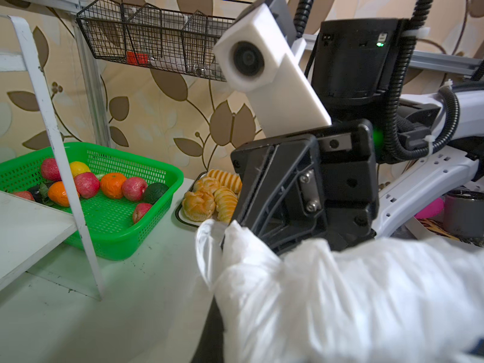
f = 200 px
[request] In 3D, how far are the fingertips from the crinkled white plastic bag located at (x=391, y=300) in cm?
[reply] about 6.4 centimeters
